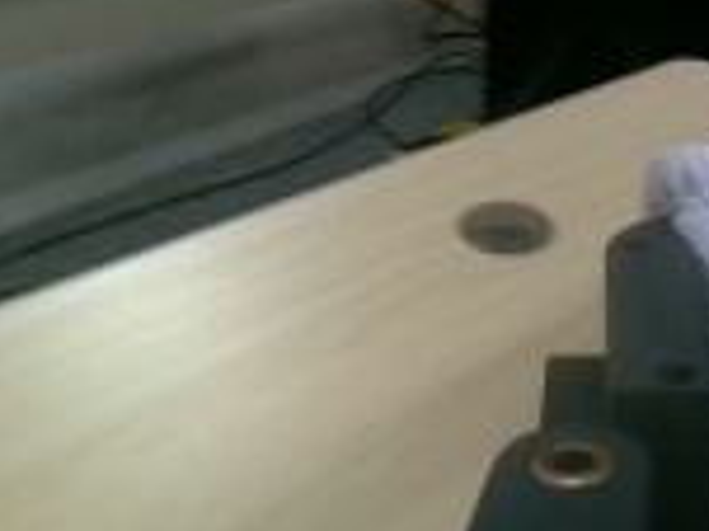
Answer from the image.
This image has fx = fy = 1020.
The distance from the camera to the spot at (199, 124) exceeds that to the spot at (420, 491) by 1505 millimeters.
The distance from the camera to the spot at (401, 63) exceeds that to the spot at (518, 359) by 1655 millimeters.
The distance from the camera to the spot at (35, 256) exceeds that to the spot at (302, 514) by 1228 millimeters.
